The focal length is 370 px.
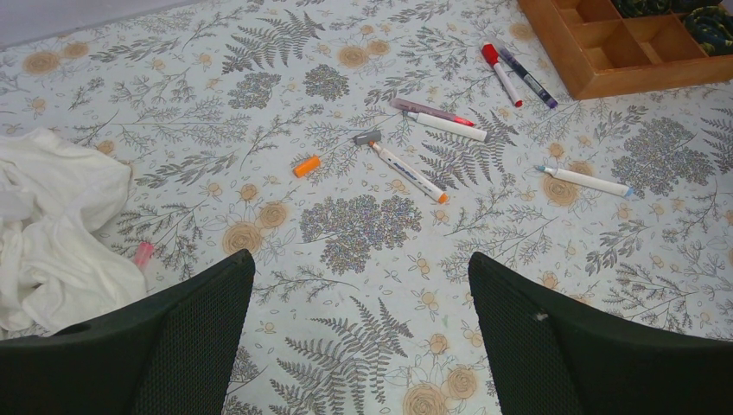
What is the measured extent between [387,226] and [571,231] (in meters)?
0.209

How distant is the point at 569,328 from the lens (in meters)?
0.078

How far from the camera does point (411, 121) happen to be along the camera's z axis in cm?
46.3

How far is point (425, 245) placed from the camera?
39.6 centimetres

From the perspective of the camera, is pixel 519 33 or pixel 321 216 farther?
pixel 519 33

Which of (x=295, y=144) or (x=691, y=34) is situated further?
(x=691, y=34)

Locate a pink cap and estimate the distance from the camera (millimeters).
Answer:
(143, 254), 366 millimeters

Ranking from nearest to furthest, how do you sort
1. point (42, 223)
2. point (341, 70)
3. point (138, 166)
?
point (42, 223) < point (138, 166) < point (341, 70)

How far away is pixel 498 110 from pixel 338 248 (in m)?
0.280

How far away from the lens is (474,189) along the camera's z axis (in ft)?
1.409

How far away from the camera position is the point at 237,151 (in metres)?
0.425

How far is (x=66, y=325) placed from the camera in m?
0.312

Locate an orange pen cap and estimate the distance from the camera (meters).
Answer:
(307, 165), 0.415 meters

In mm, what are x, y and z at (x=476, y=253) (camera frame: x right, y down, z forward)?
(45, 18, 154)

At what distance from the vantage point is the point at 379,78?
490 millimetres

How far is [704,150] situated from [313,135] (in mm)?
509

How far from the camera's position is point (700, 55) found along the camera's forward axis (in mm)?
494

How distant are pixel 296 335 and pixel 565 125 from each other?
0.418 meters

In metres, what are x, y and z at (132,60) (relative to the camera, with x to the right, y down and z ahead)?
(-0.302, -0.194, 0.471)
